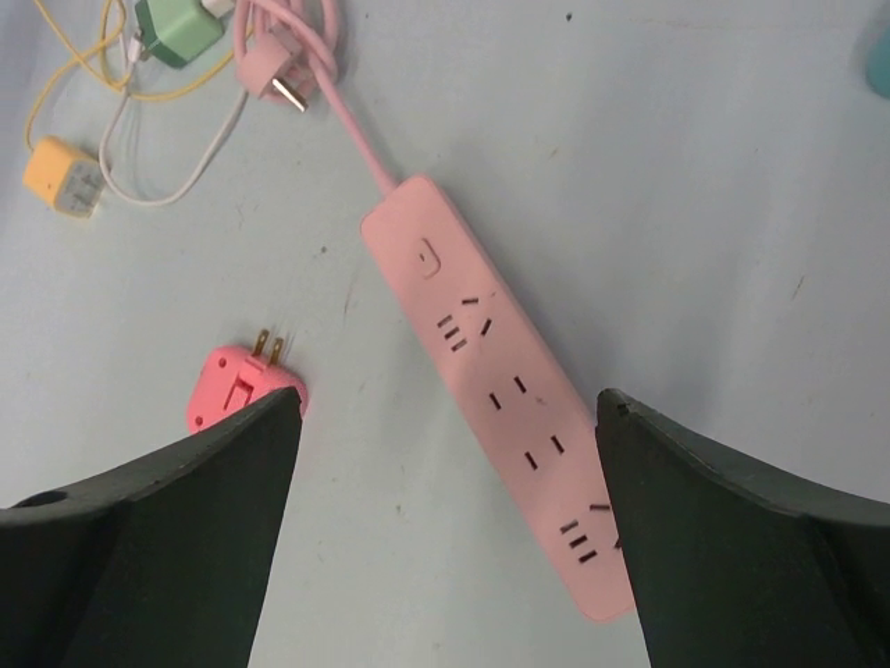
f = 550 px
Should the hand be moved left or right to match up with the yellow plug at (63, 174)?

Left.

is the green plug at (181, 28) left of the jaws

Yes.

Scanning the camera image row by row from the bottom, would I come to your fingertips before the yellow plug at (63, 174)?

Yes.

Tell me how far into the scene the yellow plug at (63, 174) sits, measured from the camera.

Roughly 35.7 centimeters.

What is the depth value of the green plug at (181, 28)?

Roughly 33.5 centimeters.

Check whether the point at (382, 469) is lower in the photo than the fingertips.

Yes.

